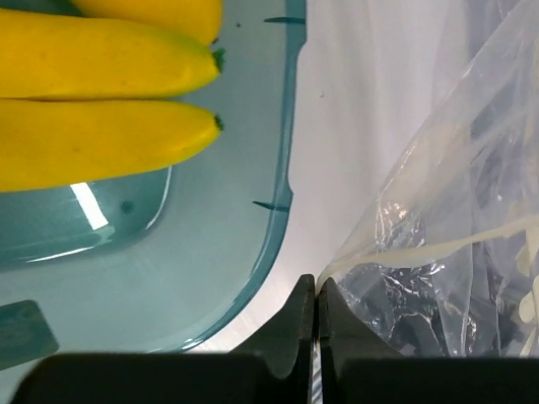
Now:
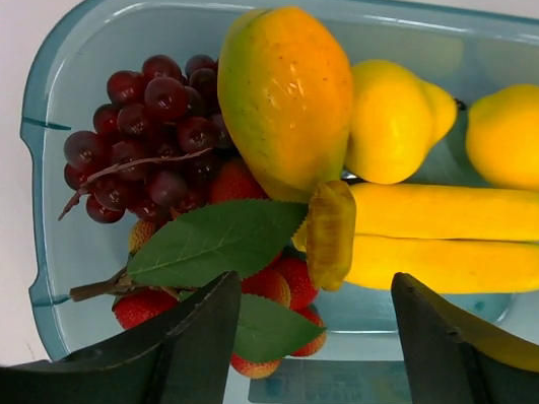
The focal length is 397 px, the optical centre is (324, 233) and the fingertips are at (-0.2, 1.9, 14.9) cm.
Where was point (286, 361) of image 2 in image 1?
out of view
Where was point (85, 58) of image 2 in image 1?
out of view
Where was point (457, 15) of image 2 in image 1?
out of view
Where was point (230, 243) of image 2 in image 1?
out of view
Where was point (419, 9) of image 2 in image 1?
out of view
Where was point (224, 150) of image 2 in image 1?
out of view
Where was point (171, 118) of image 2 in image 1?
out of view
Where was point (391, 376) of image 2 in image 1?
[2, 325]
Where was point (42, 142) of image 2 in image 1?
out of view
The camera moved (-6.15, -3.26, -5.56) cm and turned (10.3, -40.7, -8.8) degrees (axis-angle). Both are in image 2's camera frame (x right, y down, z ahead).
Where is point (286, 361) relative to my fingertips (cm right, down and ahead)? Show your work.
In image 1: out of view, so can't triangulate
Estimated depth ≈ 28.8 cm
Right of the camera = (x - centre x) · depth / focal length = (286 - 324) · 28.8 / 397 = -2.8 cm
Down from the camera = (y - centre y) · depth / focal length = (361 - 233) · 28.8 / 397 = 9.3 cm
Offset = (right, down, depth) - fingertips = (-2.8, 9.3, 28.8) - (-0.2, 1.9, 14.9) = (-2.6, 7.4, 13.9) cm
Between the fingers? no
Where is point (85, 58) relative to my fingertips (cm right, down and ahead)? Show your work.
In image 1: out of view, so can't triangulate
Estimated depth ≈ 20.4 cm
Right of the camera ≈ -12.4 cm
Down from the camera ≈ -9.1 cm
Offset = (right, down, depth) - fingertips = (-12.4, -9.1, 20.4) - (-0.2, 1.9, 14.9) = (-12.2, -11.0, 5.5) cm
Between the fingers? no
